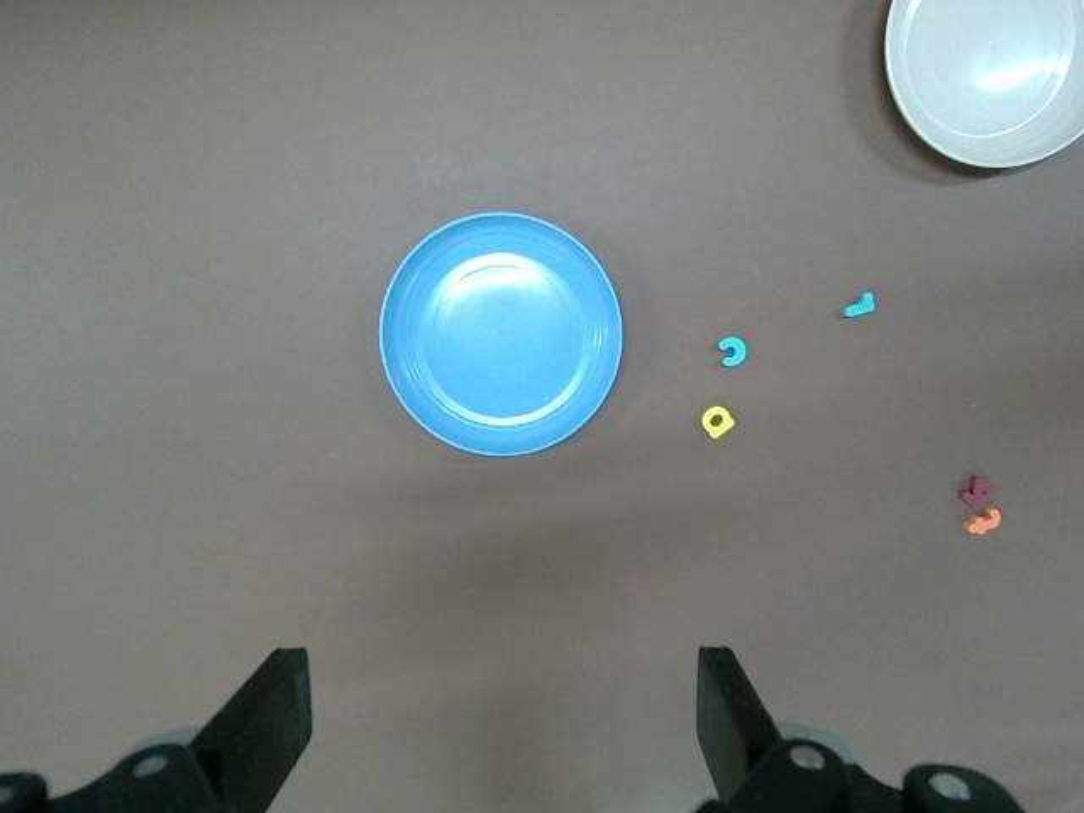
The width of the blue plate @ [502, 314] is 19.5 cm.
